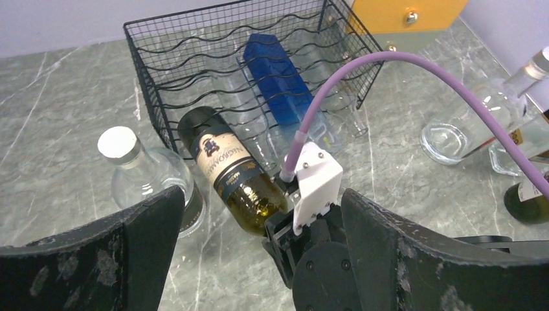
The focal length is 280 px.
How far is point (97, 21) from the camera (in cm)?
56.8
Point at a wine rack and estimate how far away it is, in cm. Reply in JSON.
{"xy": [194, 58], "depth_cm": 59.9}
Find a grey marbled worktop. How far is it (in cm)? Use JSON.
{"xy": [65, 84], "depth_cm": 54.9}
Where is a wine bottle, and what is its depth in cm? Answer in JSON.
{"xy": [226, 168], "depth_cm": 38.0}
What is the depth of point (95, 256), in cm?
7.1
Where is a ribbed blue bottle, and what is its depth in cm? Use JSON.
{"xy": [278, 71], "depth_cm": 51.2}
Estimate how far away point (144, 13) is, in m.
0.58
